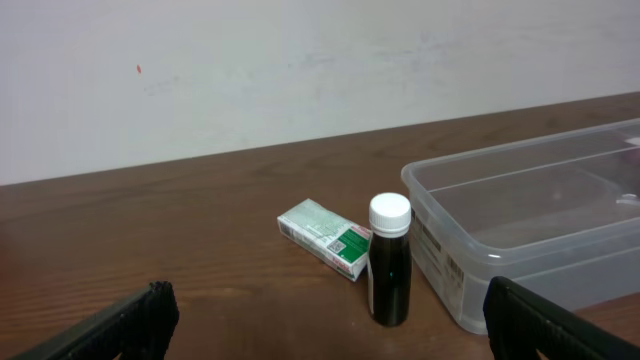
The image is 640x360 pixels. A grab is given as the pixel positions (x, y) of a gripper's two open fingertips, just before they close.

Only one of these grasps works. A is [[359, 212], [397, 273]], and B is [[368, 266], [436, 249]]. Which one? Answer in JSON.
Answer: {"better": "A", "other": "slips"}

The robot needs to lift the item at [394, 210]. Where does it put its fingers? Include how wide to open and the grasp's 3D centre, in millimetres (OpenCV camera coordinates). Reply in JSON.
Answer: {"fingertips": [[356, 238], [424, 240]], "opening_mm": 50, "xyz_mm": [50, 44, 243]}

